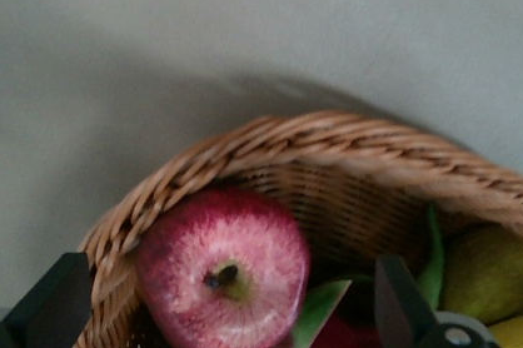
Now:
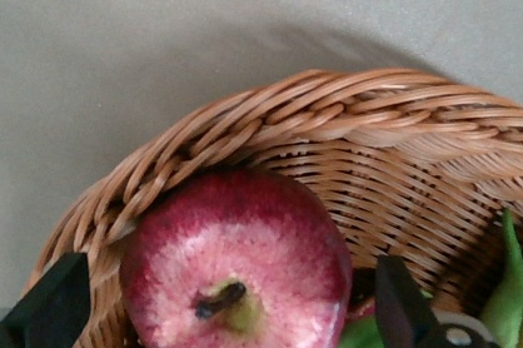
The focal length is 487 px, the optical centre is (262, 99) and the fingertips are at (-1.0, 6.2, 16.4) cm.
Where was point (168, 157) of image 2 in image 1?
[163, 188]
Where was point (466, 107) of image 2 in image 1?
[378, 135]
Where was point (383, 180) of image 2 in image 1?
[330, 191]
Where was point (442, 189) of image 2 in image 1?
[377, 194]
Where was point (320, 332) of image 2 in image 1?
[292, 297]
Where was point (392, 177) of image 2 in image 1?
[336, 188]
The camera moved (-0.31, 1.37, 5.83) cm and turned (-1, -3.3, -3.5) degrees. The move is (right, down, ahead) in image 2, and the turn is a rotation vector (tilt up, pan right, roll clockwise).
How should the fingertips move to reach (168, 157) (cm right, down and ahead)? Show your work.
In image 1: (163, 188)
Lens distortion: small
With the camera's turn undone = (163, 188) rotated by (1, 3.3, 3.5) degrees = (187, 173)
Disparity in x = 187 − 168 = 19 px
Pixels from centre = 187 − 262 = -75 px
Depth = (focal length × move right − pixels from centre × move ahead) / disparity = (487 × (-0.31) − (-75) × 5.83) / 19 = (-150.97 − (-437.25)) / 19 = 286.28 / 19 = 15.1 cm
Right of the camera = (x − centre x) × depth / focal length = (168 − 262) × 15.1 / 487 = -2.9 cm
Down from the camera = (y − centre y) × depth / focal length = (157 − 99) × 15.1 / 487 = 1.8 cm
Offset = (right, down, depth) − fingertips = (-2.9, 1.8, 15.1) − (-1.0, 6.2, 16.4) = (-1.9, -4.4, -1.3) cm
If I closed now, would that point be between the fingertips? no
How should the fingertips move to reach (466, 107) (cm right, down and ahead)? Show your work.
In image 1: (378, 135)
Lens distortion: small
With the camera's turn undone = (378, 135) rotated by (1, 3.3, 3.5) degrees = (406, 135)
Disparity in x = 406 − 466 = -60 px
Pixels from centre = 406 − 262 = 144 px
Depth = (focal length × move right − pixels from centre × move ahead) / disparity = (487 × (-0.31) − 144 × 5.83) / (-60) = (-150.97 − 839.52) / (-60) = -990.49 / (-60) = 16.5 cm
Right of the camera = (x − centre x) × depth / focal length = (466 − 262) × 16.5 / 487 = 6.9 cm
Down from the camera = (y − centre y) × depth / focal length = (107 − 99) × 16.5 / 487 = 0.3 cm
Offset = (right, down, depth) − fingertips = (6.9, 0.3, 16.5) − (-1.0, 6.2, 16.4) = (7.9, -5.9, 0.1) cm
If I closed now, would that point be between the fingertips? no
